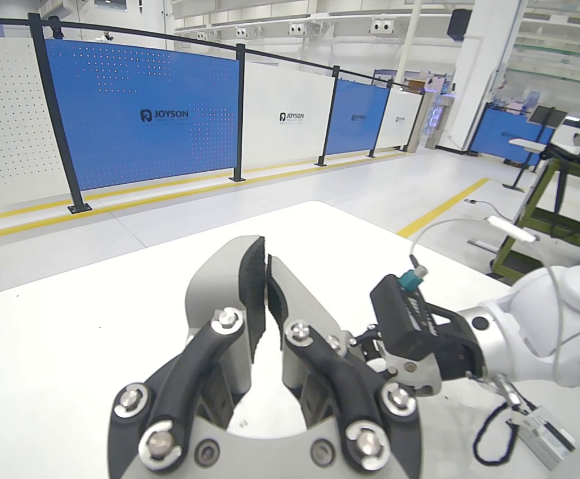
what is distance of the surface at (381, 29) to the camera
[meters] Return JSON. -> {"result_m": 5.54}
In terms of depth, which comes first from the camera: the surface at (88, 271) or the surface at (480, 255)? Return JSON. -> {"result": "surface at (88, 271)"}
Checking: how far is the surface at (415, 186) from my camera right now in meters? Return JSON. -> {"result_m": 3.50}
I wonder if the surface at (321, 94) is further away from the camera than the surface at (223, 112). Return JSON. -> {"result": true}
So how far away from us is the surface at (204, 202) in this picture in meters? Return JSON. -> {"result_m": 2.21}
